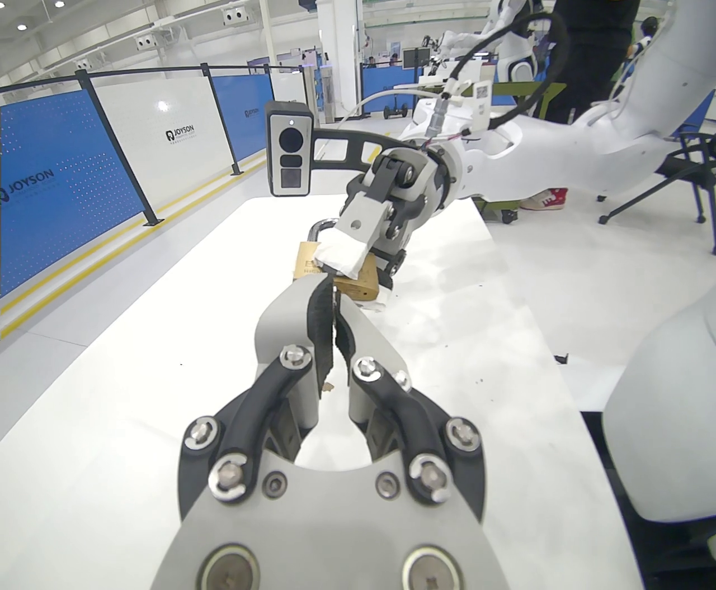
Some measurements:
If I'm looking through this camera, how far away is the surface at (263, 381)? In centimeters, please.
It's about 8.1 centimeters away.
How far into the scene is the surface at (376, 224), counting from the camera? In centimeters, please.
About 14.0 centimeters from the camera.
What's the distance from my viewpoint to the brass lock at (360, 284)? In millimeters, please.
Around 137 millimeters.
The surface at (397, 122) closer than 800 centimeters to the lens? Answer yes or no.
yes
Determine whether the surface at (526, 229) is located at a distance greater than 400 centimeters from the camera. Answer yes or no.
no
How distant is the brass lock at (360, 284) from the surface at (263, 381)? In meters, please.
approx 0.073 meters
